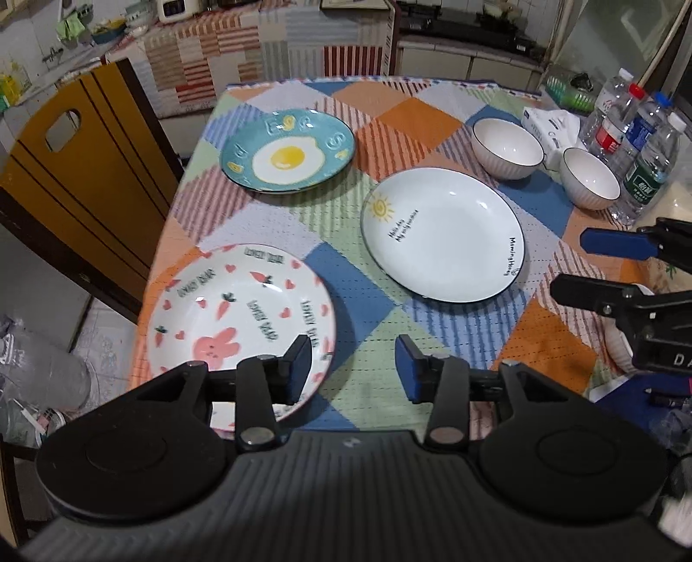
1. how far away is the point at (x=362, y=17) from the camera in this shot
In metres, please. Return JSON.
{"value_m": 1.021}
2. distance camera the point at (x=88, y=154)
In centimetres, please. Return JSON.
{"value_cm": 41.6}
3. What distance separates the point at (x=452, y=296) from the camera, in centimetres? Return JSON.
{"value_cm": 34.0}
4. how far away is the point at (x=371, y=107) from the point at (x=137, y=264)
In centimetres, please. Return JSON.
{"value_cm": 56.6}
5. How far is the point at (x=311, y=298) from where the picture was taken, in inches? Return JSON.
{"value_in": 13.0}
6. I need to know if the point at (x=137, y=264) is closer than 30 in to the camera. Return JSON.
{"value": true}
